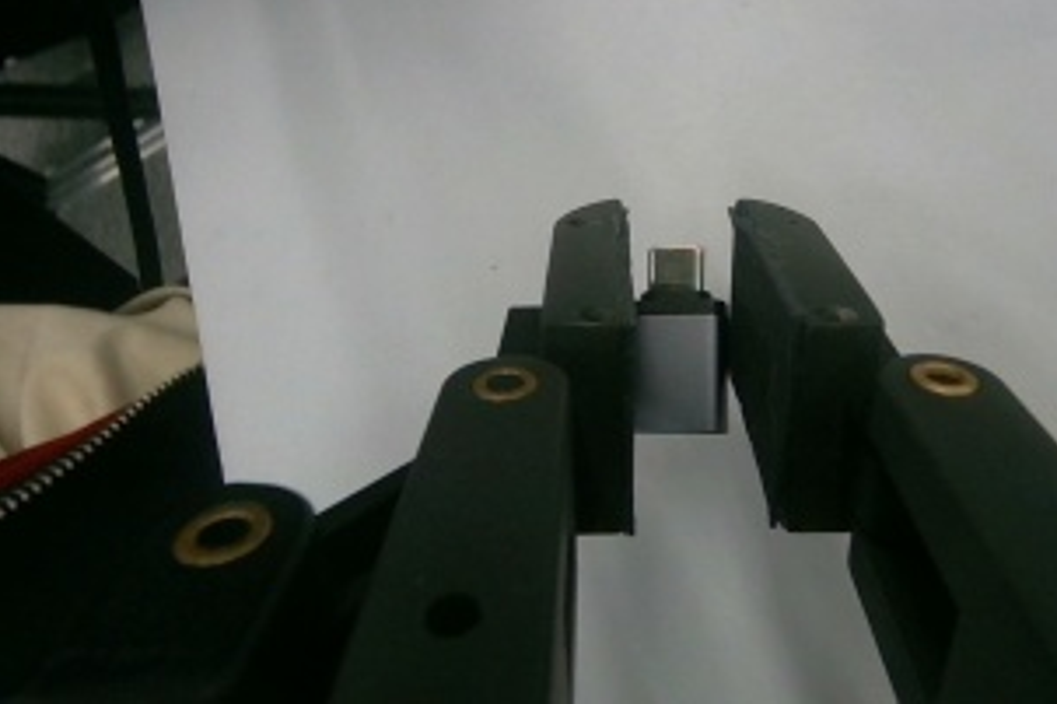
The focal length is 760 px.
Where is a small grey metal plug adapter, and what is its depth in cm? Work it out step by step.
Location: (680, 313)
Edge pixels: (679, 250), (679, 432)
Apparent span = 432 - 250 = 182 px
Actual span ≈ 2.4 cm
Depth = focal length × actual span / apparent span = 760 × 2.4 / 182 = 10.0 cm
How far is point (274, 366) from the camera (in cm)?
15.8
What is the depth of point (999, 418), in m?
0.067
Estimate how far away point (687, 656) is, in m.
0.115
